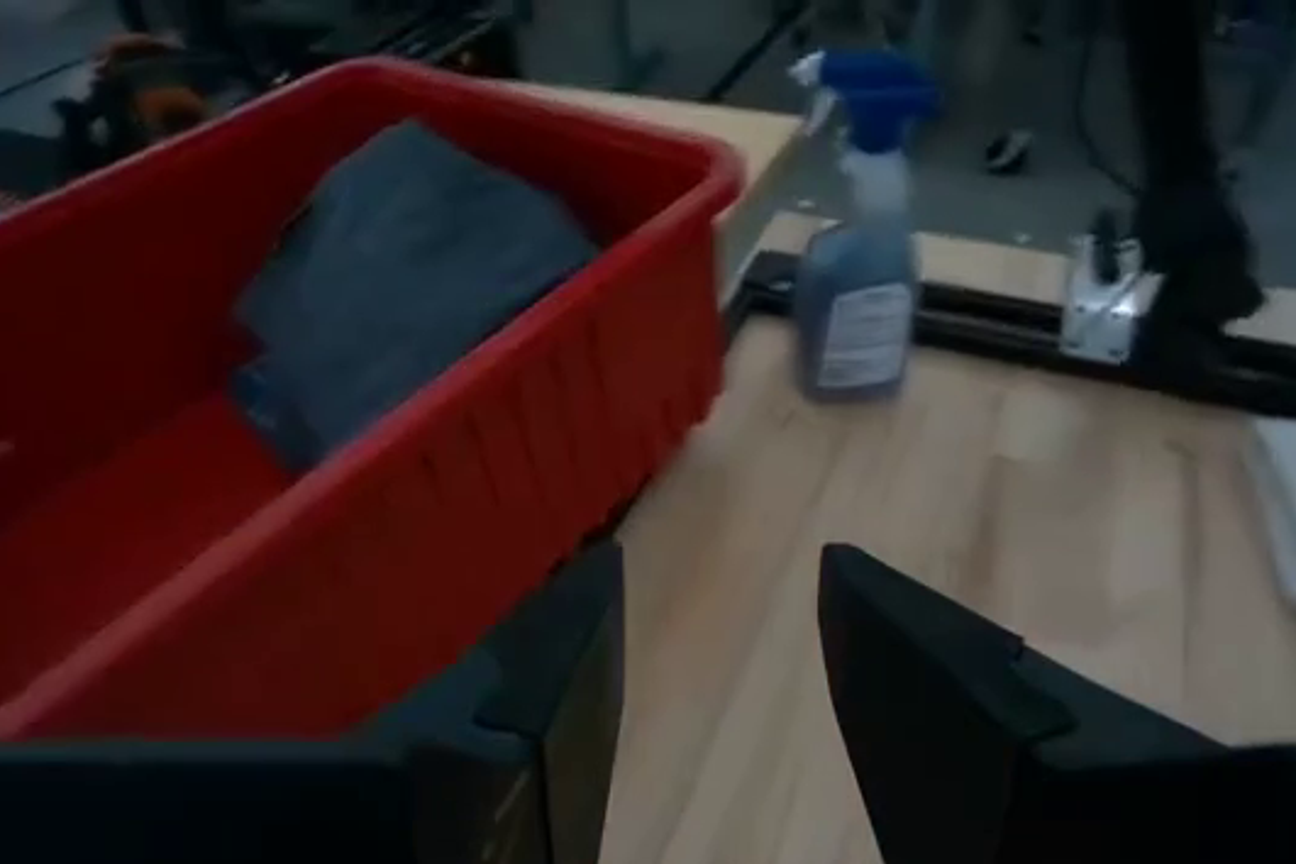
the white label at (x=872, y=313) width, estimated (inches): 2.6
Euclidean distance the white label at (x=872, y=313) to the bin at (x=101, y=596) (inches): 23.5
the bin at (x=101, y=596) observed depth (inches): 21.4
